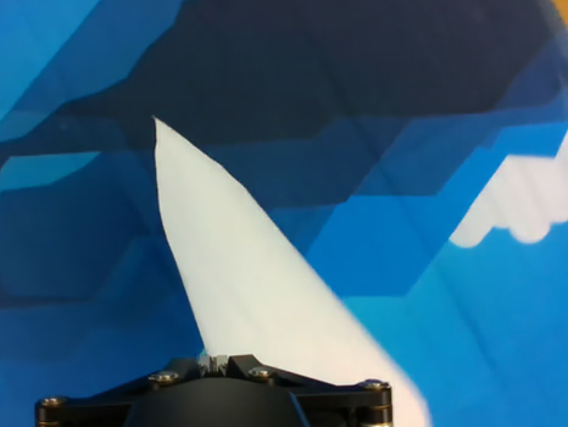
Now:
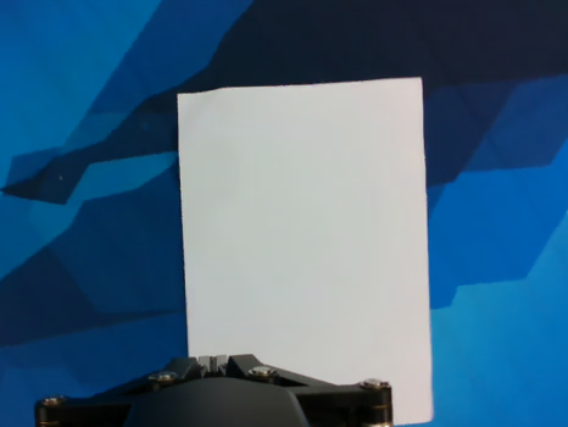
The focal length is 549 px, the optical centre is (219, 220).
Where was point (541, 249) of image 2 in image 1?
[421, 272]
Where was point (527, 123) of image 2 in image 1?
[417, 155]
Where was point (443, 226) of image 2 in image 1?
[331, 242]
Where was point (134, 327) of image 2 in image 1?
[40, 310]
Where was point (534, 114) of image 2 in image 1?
[425, 147]
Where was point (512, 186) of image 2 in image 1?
[399, 211]
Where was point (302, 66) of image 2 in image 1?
[214, 85]
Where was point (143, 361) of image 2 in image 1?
[46, 342]
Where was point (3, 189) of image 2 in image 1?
out of view
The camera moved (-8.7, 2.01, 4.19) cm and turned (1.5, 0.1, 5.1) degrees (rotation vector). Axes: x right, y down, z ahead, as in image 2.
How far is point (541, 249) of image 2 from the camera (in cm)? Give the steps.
Same point in image 1: (421, 272)
Lens distortion: small
Corrected for the turn = (421, 272) rotated by (-1.5, -0.1, -5.1) degrees = (425, 268)
Parallax in x = 425 - 541 = -116 px
Pixels from centre = 425 - 219 = 206 px
Depth = (focal length * move right - pixels from centre * move ahead) / parallax = (549 * (-8.7) - 206 * 4.19) / (-116) = (-4776.3 - 863.14) / (-116) = -5639.44 / (-116) = 48.6 cm
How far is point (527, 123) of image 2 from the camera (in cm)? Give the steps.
Same point in image 1: (417, 155)
Lens distortion: small
Corrected for the turn = (417, 155) rotated by (-1.5, -0.1, -5.1) degrees = (409, 152)
Parallax in x = 409 - 527 = -118 px
Pixels from centre = 409 - 219 = 190 px
Depth = (focal length * move right - pixels from centre * move ahead) / parallax = (549 * (-8.7) - 190 * 4.19) / (-118) = (-4776.3 - 796.1) / (-118) = -5572.4 / (-118) = 47.2 cm
